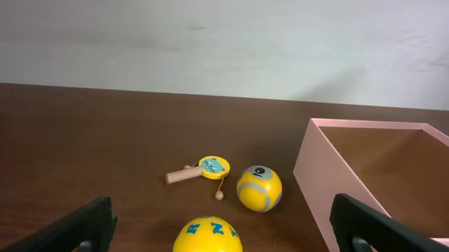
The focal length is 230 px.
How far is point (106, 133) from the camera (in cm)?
42.2
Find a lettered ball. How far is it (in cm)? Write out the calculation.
Location: (259, 185)
Edges: (243, 172), (276, 205)
Size in pixels = sqrt((276 - 243)^2 + (205 - 172)^2) = 47 px
Physical size ≈ 5.6 cm
Depth = focal length * physical size / size in pixels = 230 * 5.6 / 47 = 27.4 cm
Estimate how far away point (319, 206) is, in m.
0.28
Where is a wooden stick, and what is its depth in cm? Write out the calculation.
Location: (177, 176)
Edges: (165, 179), (203, 170)
Size in pixels = sqrt((203 - 165)^2 + (179 - 170)^2) = 39 px
Physical size ≈ 5.7 cm
Depth = focal length * physical size / size in pixels = 230 * 5.7 / 39 = 33.6 cm
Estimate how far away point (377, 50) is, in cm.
58.2
